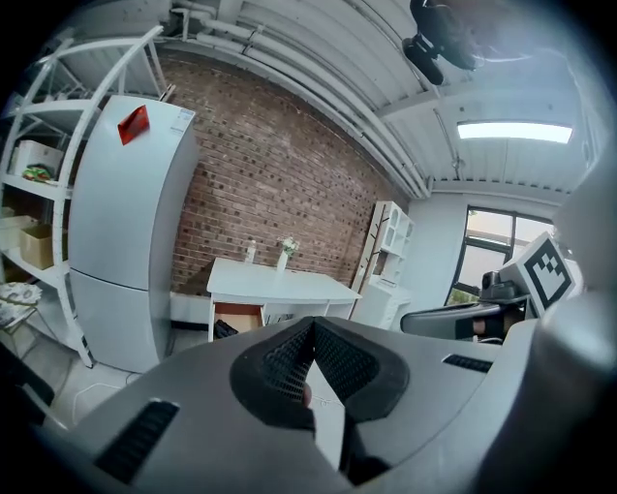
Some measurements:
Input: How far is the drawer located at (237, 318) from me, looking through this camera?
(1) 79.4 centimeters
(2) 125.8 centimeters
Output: (1) 79.4 centimeters
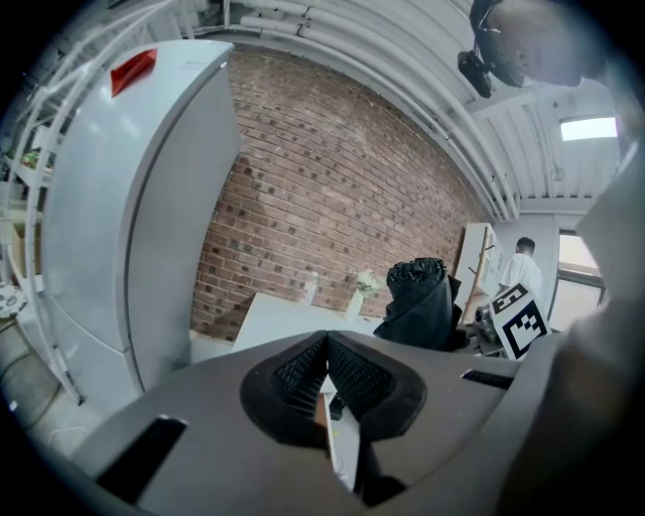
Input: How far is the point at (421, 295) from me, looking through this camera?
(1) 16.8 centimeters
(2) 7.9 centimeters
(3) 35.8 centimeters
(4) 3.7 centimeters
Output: (1) 16.8 centimeters
